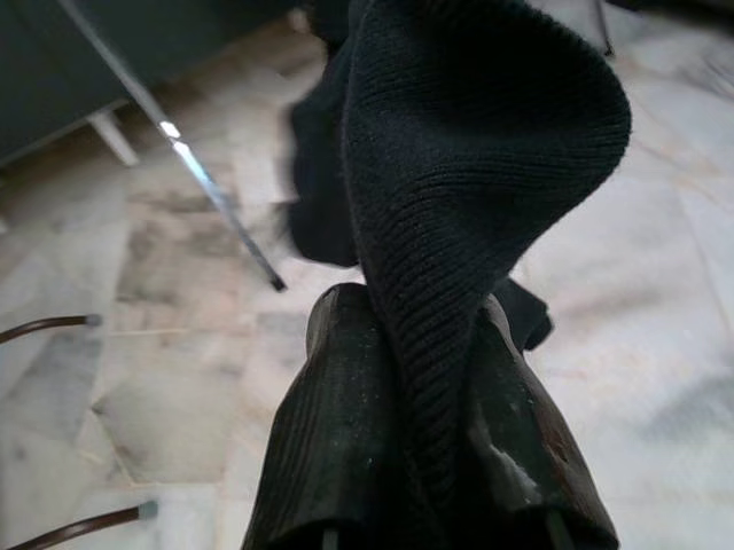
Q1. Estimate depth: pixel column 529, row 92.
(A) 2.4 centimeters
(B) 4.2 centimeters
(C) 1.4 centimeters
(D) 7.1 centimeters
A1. D

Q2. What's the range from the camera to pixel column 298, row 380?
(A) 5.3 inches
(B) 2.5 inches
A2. B

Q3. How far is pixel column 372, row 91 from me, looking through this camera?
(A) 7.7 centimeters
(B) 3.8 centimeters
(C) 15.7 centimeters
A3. A

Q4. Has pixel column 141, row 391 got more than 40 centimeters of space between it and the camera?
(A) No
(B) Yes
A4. B

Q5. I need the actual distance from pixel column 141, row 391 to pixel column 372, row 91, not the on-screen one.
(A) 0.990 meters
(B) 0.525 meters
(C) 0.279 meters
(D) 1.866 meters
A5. A

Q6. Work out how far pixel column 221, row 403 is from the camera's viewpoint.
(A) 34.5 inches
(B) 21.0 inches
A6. A

